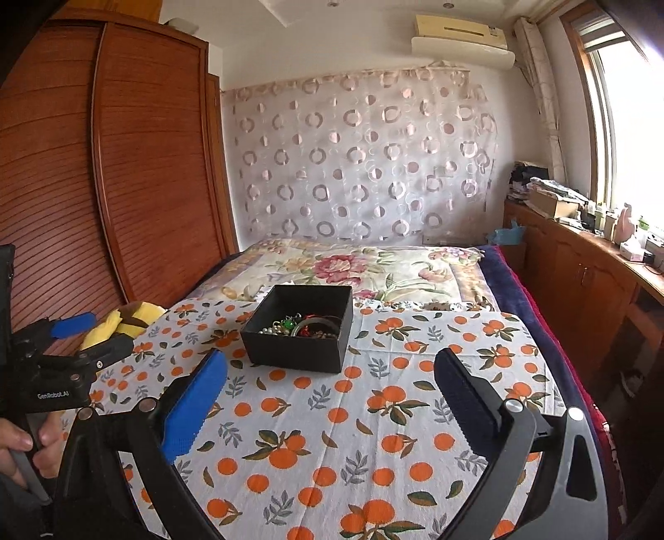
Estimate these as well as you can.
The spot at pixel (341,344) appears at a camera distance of 12 in.
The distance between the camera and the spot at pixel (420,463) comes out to 7 in.
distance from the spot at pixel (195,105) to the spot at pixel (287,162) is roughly 43 in
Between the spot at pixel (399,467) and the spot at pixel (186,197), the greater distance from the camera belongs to the spot at pixel (186,197).
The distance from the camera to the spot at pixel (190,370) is 12 in.
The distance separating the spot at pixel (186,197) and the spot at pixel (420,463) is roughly 52 in.
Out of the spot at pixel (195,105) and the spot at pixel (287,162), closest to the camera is the spot at pixel (195,105).
